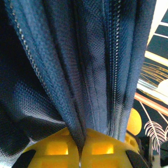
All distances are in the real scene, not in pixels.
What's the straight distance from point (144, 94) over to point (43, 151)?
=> About 946 mm.
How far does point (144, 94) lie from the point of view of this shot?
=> About 915 mm.
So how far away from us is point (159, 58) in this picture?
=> About 694 mm.
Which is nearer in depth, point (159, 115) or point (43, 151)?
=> Point (43, 151).
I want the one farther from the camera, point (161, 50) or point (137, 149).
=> Point (161, 50).
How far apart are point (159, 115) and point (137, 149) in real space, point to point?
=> About 739 mm.
